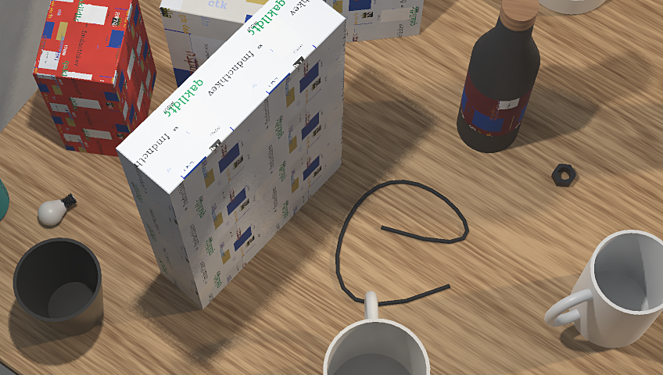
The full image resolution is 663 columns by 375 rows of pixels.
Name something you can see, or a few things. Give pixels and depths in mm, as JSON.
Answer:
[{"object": "box", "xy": [240, 144], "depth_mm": 994}, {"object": "nut", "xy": [566, 169], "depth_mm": 1254}]

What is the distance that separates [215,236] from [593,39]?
458 millimetres

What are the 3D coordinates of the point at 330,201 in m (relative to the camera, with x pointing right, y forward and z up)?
(-0.001, 1.247, -0.013)

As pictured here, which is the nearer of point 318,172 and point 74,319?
point 74,319

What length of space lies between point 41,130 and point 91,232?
11.9 centimetres

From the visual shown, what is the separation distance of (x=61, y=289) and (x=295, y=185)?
23.6cm

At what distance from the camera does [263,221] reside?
1177 millimetres

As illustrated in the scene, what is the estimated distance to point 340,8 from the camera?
1.247 m

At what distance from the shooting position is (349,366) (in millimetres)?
1184

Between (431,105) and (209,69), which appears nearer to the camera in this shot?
(209,69)

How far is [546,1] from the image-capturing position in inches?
51.69

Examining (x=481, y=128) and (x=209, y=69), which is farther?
(x=481, y=128)

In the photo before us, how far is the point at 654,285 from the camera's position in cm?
118.0

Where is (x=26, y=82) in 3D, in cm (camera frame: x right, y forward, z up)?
(-43.8, 190.5, 15.1)

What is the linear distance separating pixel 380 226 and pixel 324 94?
20.3 centimetres

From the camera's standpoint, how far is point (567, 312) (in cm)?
120.8

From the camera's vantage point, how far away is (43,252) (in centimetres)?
115.1

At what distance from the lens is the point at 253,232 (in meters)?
1.174
